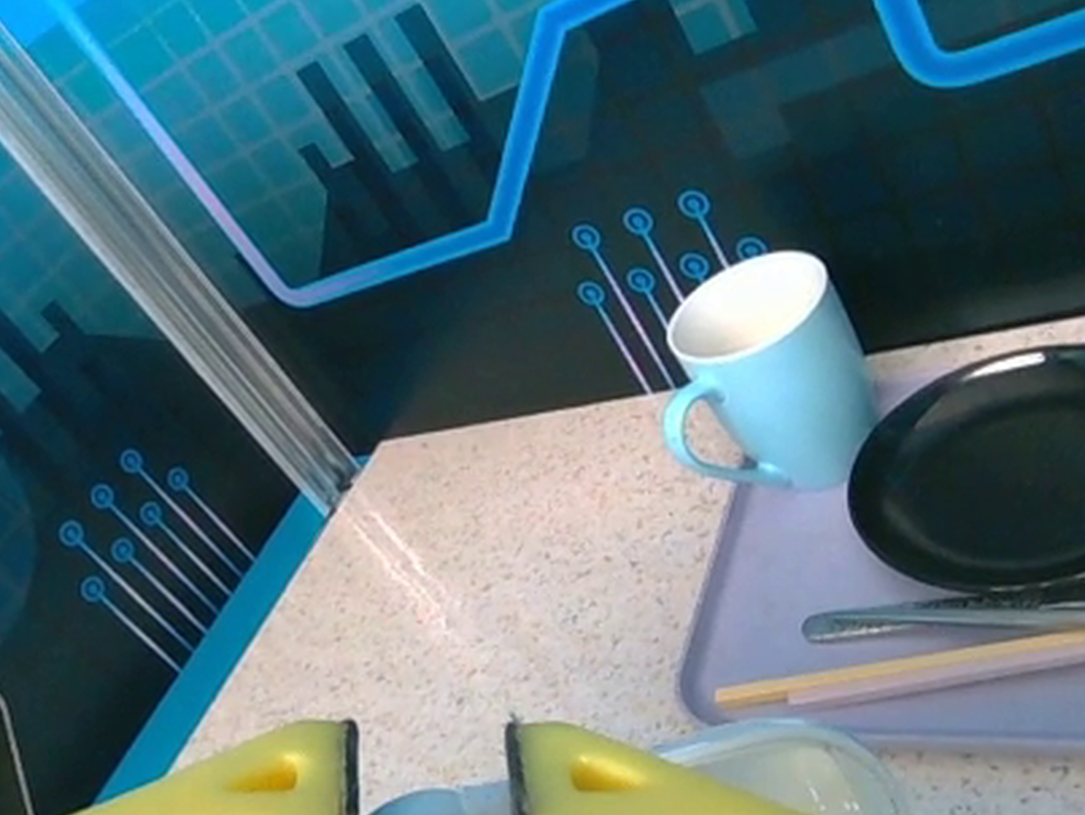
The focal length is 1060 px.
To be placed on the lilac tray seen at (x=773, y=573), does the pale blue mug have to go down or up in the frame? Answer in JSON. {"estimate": "down"}
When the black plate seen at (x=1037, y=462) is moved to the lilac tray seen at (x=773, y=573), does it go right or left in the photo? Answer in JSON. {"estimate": "left"}
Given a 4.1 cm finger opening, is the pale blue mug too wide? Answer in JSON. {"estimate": true}
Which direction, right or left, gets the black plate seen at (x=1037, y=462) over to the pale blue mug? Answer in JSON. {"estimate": "left"}
